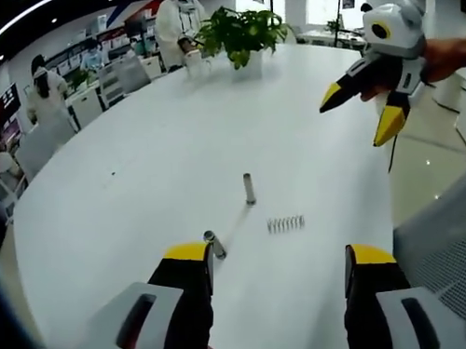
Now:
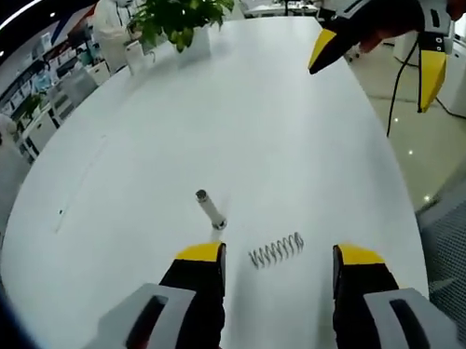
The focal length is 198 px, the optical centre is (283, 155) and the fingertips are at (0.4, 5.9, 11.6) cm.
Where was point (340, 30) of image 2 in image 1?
[344, 85]
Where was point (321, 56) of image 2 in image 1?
[328, 101]
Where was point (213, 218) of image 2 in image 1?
[249, 195]
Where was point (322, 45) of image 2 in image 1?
[330, 93]
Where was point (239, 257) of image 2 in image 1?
[259, 223]
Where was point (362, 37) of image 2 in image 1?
[362, 90]
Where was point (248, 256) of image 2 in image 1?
[266, 223]
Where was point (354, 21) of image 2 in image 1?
[356, 79]
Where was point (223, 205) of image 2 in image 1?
[256, 189]
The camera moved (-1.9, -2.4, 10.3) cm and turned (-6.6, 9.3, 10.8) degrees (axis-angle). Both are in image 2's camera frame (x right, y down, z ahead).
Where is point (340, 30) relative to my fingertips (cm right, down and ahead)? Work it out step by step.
Same point in image 1: (344, 85)
Lens distortion: too large to triangulate
Depth by eye ≈ 15.5 cm
Right of the camera ≈ 5.5 cm
Down from the camera ≈ -11.9 cm
From the fingertips = (right, down, depth) - fingertips = (5.5, -11.9, 15.5) - (0.4, 5.9, 11.6) = (5.1, -17.8, 3.9) cm
Between the fingers? no
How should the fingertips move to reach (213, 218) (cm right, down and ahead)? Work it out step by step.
Same point in image 1: (249, 195)
Lens distortion: too large to triangulate
Depth by eye ≈ 18.2 cm
Right of the camera ≈ -6.9 cm
Down from the camera ≈ 6.3 cm
From the fingertips = (right, down, depth) - fingertips = (-6.9, 6.3, 18.2) - (0.4, 5.9, 11.6) = (-7.3, 0.4, 6.6) cm
Between the fingers? no
